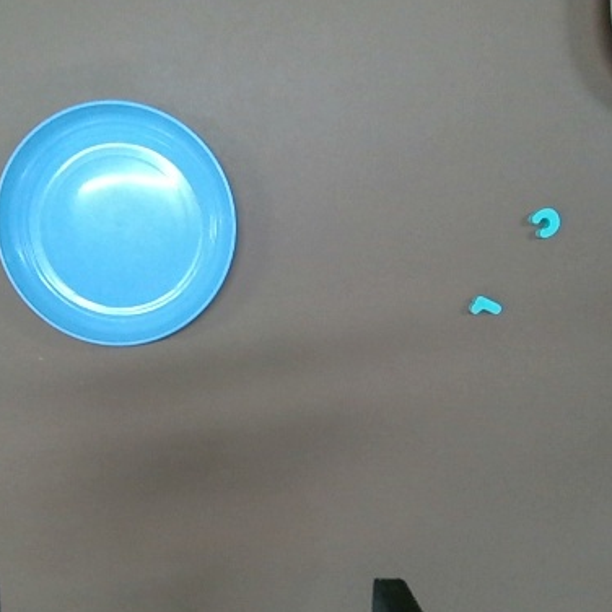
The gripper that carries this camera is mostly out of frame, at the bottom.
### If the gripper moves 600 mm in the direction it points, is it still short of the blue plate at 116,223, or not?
no

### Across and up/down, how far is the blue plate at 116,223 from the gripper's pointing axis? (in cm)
left: 8.5 cm / up: 13.9 cm

